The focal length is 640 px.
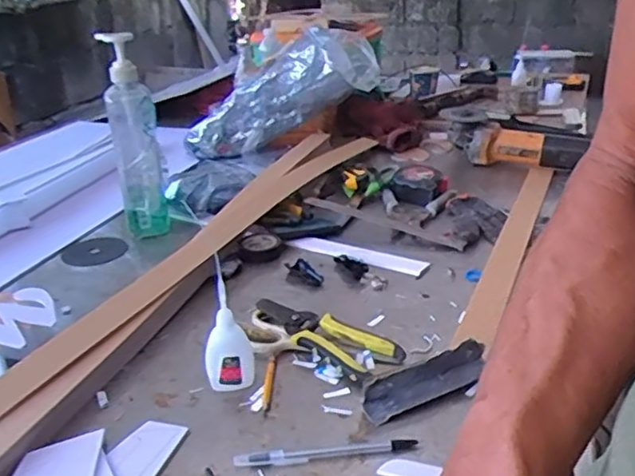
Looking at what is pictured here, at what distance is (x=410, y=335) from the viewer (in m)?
0.68

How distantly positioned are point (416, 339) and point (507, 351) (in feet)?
1.20

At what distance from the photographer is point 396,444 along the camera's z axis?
0.53 m

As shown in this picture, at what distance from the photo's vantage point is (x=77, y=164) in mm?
1138

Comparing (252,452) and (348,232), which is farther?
(348,232)

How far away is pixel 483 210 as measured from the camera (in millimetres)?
949

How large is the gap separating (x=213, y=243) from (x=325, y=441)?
14.28 inches

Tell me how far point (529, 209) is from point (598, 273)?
689mm

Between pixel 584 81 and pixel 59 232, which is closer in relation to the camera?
pixel 59 232

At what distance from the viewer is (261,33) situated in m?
1.57

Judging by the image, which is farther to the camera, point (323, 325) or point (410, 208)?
point (410, 208)

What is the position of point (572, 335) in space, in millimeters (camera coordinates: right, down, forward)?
(118, 45, 296)

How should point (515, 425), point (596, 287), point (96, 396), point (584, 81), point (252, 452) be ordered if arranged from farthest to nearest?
point (584, 81), point (96, 396), point (252, 452), point (596, 287), point (515, 425)

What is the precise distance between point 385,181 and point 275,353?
1.612 feet

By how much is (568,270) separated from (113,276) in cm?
66.4

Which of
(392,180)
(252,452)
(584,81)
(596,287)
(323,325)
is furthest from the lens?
(584,81)

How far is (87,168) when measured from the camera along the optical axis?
3.690ft

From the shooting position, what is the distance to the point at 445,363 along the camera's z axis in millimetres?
602

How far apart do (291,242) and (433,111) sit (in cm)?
68.8

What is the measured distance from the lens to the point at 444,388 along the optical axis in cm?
58.7

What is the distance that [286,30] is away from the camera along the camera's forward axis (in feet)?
5.25

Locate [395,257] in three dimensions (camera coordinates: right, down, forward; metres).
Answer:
(0.104, 0.026, 0.844)

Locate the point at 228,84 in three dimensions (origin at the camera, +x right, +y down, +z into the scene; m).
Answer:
(-0.210, -0.364, 1.509)
